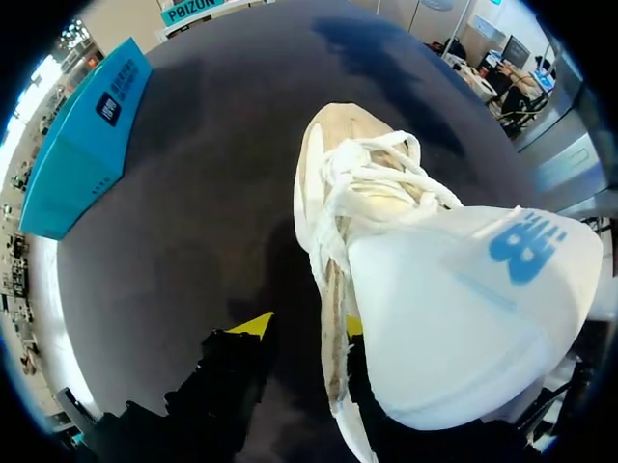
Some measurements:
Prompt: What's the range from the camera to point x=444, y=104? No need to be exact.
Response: roughly 8 inches

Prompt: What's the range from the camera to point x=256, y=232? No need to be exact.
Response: roughly 7 inches

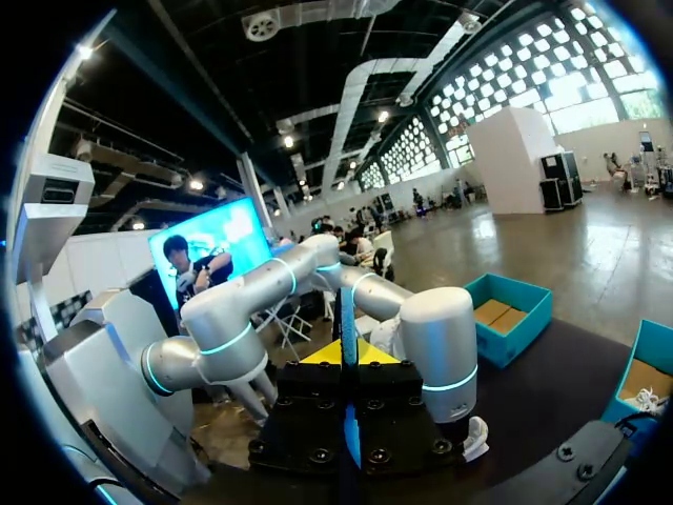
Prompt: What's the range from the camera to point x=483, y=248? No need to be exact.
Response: roughly 136 inches

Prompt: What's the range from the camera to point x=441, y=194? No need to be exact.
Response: roughly 299 inches

